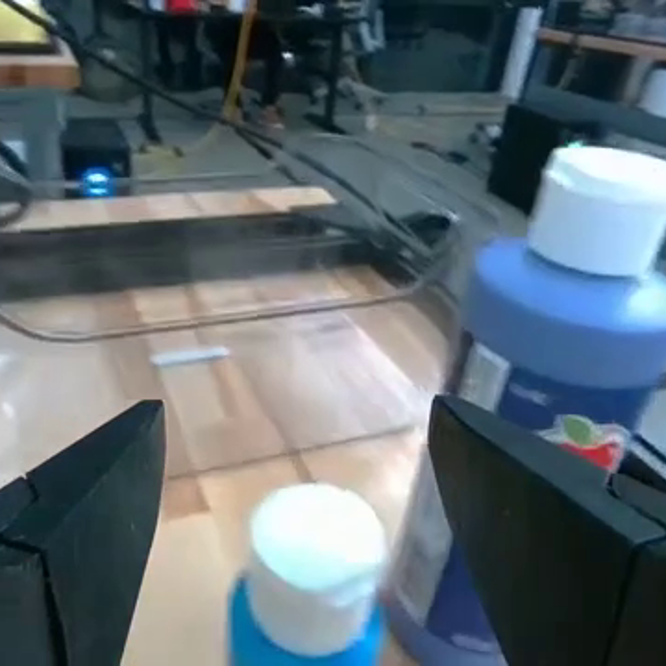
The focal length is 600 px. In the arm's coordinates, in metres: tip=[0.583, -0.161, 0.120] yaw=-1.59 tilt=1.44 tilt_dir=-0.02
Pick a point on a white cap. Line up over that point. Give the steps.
White cap: pixel (313, 557)
Going straight down, the gripper lands at: (304, 529)
Gap right in the picture ~ 0.001 m
Gap up in the picture ~ -0.007 m
Picture right, in the arm's axes = (cos(yaw), sin(yaw)) = (cos(-1.59), sin(-1.59)) = (-0.019, -1.000)
Picture up, in the arm's axes = (-sin(yaw), cos(yaw)) = (1.000, -0.019)
Move = gap right * picture right + gap up * picture up = 0.001 * (-0.019, -1.000) + (-0.007) * (1.000, -0.019) = (-0.007, -0.001) m
Target = tip + move = (0.583, -0.161) + (-0.007, -0.001) = (0.576, -0.162) m
Length of the move = sqrt((-0.007)**2 + (-0.001)**2) = 0.007 m
Already lined up (within 0.02 m)? 0.007 < 0.02, so yes
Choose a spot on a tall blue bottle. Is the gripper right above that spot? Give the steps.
Tall blue bottle: pixel (572, 352)
Going straight down, the gripper lands at: (304, 529)
Gap right in the picture ~ 0.059 m
Gap up in the picture ~ 0.025 m
Picture right, in the arm's axes = (cos(yaw), sin(yaw)) = (cos(-1.59), sin(-1.59)) = (-0.019, -1.000)
Picture up, in the arm's axes = (-sin(yaw), cos(yaw)) = (1.000, -0.019)
Move = gap right * picture right + gap up * picture up = 0.059 * (-0.019, -1.000) + 0.025 * (1.000, -0.019) = (0.024, -0.059) m
Target = tip + move = (0.583, -0.161) + (0.024, -0.059) = (0.607, -0.220) m
Length of the move = sqrt(0.024**2 + (-0.059)**2) = 0.064 m
Lined up (within 0.02 m)? 0.064 >= 0.02, so no
